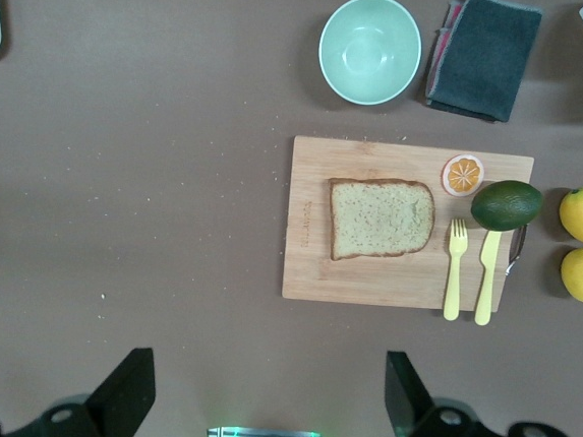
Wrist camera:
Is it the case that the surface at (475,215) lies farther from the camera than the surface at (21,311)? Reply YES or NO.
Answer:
NO.
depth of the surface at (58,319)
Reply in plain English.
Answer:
I'd estimate 61.8cm.
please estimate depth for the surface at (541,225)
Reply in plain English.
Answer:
It's roughly 56.3cm from the lens.
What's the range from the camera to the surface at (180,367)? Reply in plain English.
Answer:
Close to 63.8cm.
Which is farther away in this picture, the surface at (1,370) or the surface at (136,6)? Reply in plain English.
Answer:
the surface at (1,370)
